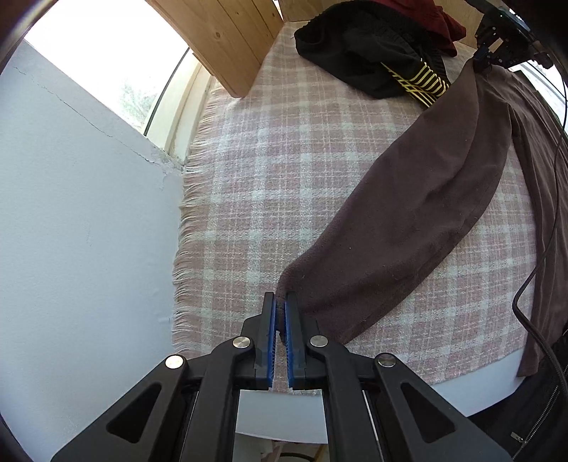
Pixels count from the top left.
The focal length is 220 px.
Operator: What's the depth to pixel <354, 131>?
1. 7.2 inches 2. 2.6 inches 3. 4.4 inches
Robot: 1
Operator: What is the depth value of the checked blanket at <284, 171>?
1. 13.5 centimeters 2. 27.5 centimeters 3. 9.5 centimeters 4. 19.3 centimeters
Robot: 4
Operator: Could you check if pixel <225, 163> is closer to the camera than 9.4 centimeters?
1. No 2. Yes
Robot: 1
